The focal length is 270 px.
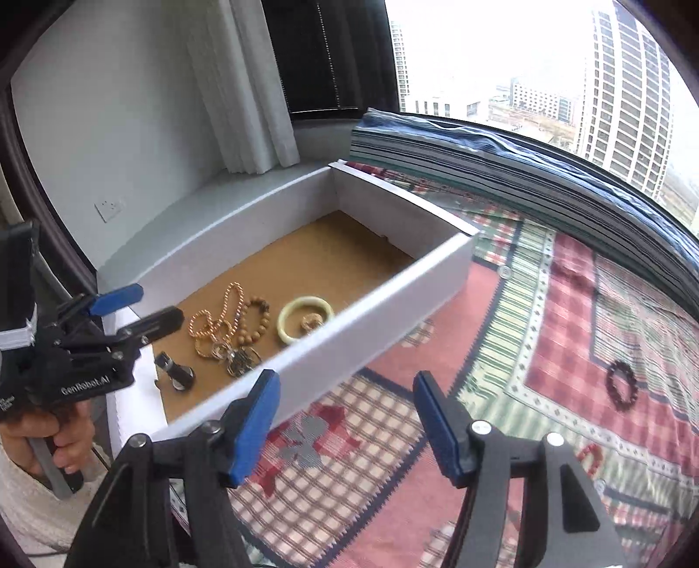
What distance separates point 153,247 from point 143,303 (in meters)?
0.36

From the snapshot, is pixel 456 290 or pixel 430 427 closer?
pixel 430 427

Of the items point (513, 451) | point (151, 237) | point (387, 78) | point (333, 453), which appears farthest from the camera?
point (151, 237)

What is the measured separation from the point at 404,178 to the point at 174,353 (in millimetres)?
591

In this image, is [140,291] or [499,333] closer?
[140,291]

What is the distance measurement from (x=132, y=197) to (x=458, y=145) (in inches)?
40.79

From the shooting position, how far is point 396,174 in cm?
57.6

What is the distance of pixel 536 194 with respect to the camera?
0.40 m

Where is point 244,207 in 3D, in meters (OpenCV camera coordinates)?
(-0.173, -0.164, 0.419)

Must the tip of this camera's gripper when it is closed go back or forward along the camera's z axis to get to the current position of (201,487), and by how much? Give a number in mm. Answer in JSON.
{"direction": "back", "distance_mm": 80}

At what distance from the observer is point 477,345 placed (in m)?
0.31

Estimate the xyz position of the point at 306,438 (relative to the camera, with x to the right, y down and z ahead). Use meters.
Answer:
(-0.042, 0.150, 0.268)

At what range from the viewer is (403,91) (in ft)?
1.89

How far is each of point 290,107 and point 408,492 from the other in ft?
3.81

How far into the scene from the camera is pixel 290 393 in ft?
0.83

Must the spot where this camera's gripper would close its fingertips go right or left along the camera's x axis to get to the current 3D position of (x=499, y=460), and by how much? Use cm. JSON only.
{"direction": "right", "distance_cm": 4.3}

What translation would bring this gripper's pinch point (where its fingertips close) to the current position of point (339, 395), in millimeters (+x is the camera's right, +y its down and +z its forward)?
(-8, 71, 168)

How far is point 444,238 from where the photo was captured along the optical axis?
0.33 m

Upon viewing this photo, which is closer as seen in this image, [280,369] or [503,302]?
[280,369]

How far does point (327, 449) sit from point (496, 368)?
219mm

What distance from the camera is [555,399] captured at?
236mm

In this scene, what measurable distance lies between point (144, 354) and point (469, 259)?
51.2 centimetres

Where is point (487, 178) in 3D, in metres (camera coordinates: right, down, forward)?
(0.296, -0.258, 0.458)

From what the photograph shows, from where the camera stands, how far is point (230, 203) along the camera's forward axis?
0.69 meters

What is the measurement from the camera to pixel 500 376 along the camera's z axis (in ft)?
0.90

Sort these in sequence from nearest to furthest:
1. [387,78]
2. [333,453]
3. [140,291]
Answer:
[140,291] → [333,453] → [387,78]

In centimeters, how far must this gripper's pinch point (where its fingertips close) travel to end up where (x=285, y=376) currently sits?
11.6
